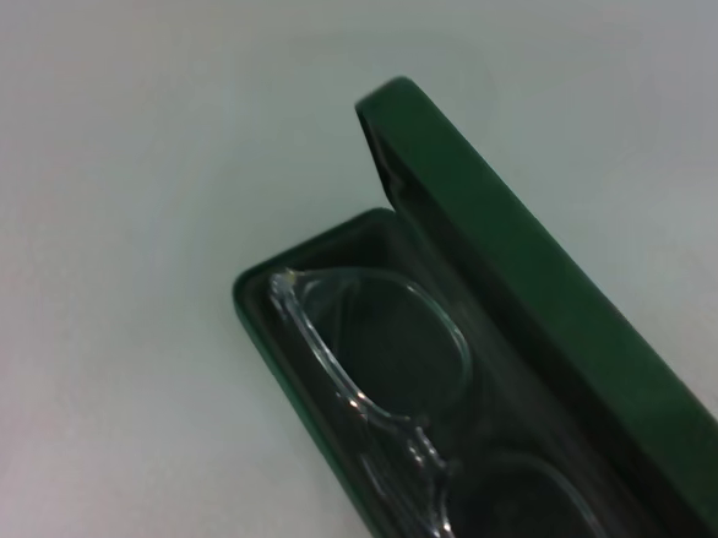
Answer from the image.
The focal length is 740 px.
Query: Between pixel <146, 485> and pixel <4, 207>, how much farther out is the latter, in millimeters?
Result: 46 millimeters
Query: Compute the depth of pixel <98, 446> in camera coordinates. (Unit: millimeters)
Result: 231 millimeters
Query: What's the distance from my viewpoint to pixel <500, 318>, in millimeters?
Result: 210 millimeters
